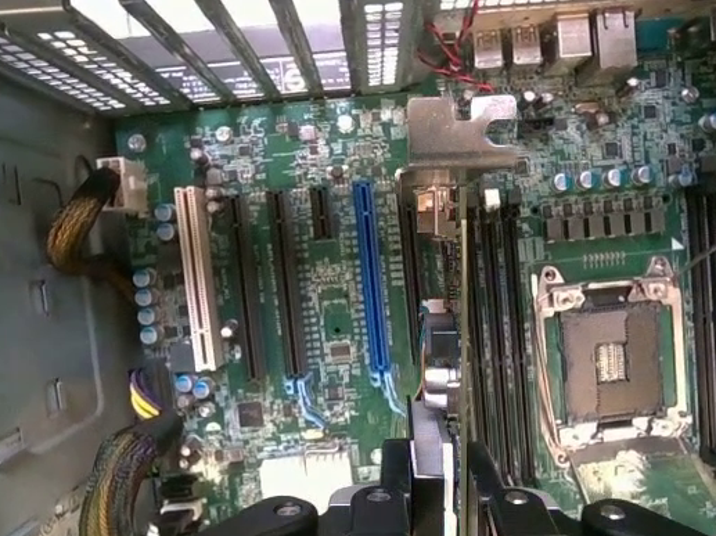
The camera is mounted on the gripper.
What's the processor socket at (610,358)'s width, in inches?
~3.0 inches.
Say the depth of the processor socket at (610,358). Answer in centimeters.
~27.2 centimeters.
